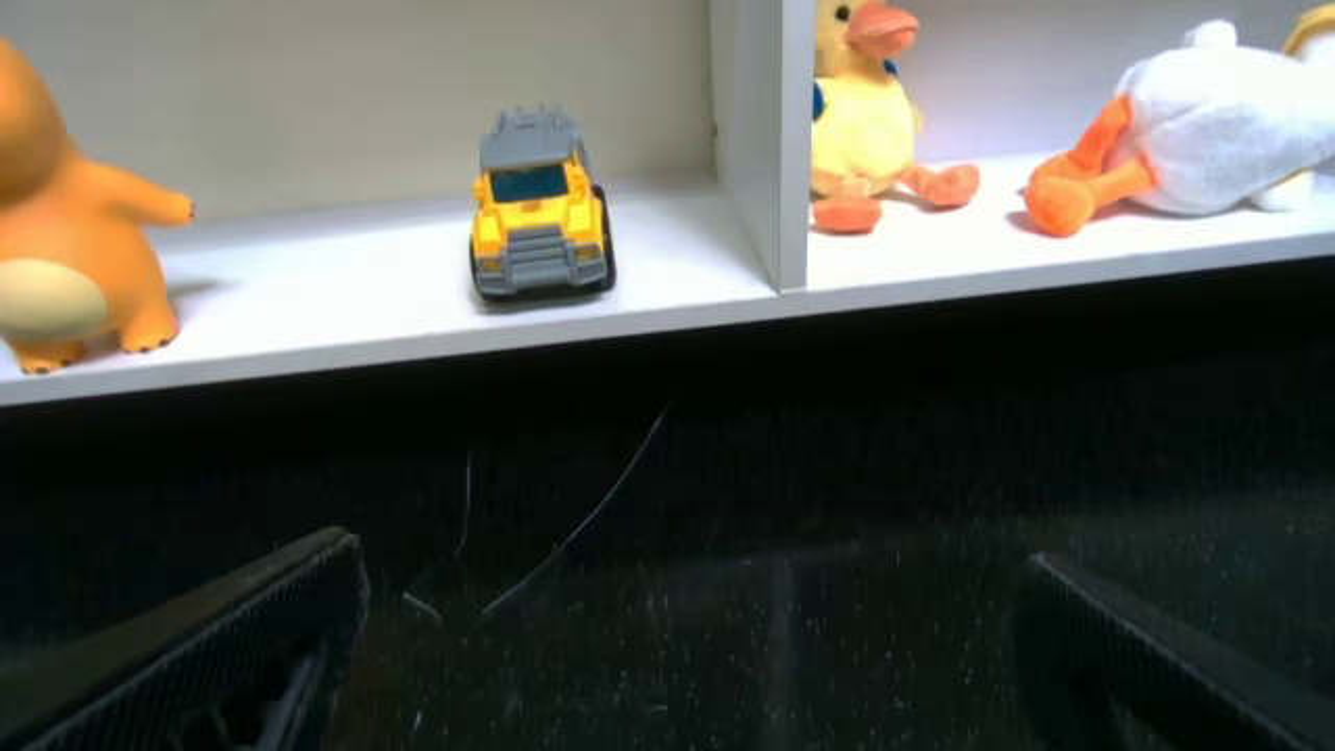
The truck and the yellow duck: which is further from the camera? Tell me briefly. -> The yellow duck, I'd say.
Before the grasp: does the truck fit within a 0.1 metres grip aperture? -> yep
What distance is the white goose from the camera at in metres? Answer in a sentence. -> That's 0.294 metres.
